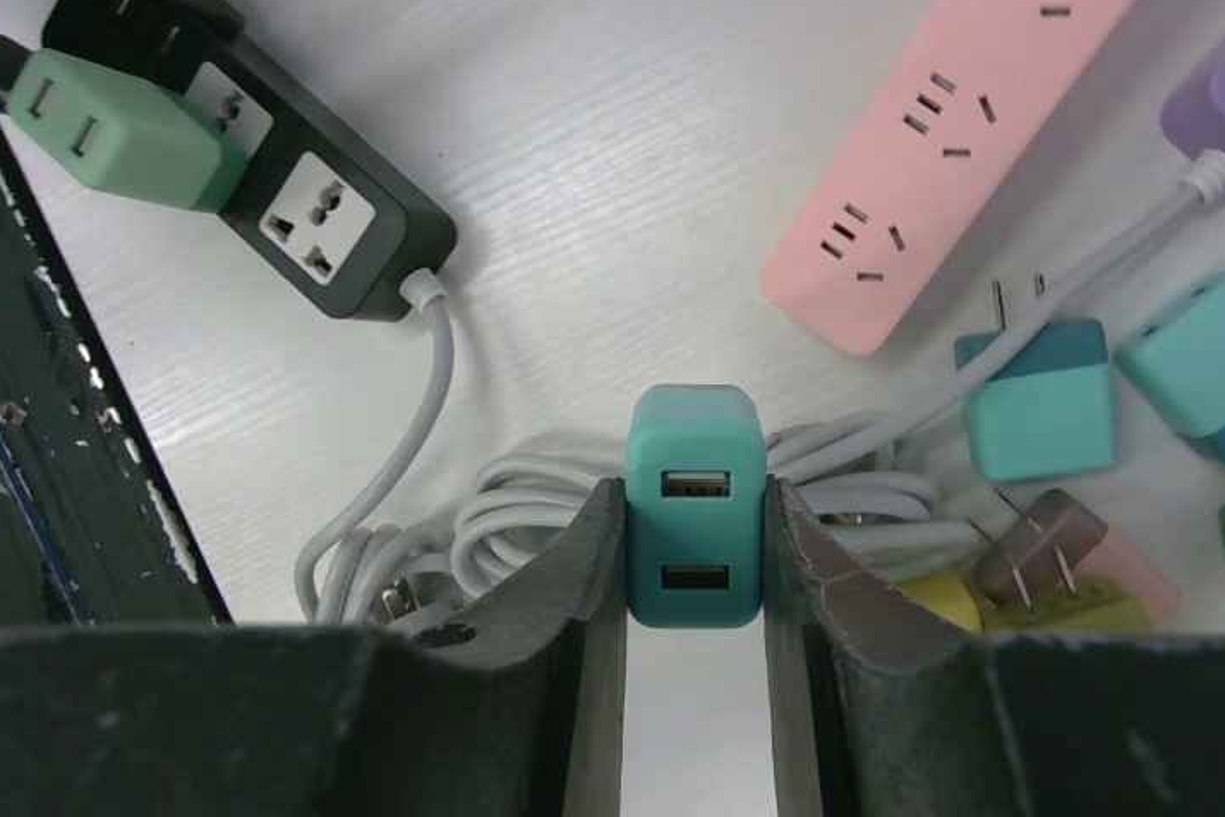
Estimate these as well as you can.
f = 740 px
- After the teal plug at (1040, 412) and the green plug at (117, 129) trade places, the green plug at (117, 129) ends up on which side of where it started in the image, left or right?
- Right.
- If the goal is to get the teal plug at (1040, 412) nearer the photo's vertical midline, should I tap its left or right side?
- Right.
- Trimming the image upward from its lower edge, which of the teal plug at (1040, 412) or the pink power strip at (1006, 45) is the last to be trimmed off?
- The pink power strip.
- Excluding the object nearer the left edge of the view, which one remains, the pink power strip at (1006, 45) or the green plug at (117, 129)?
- The pink power strip.
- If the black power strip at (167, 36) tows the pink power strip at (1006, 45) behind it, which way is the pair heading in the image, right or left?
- Left.
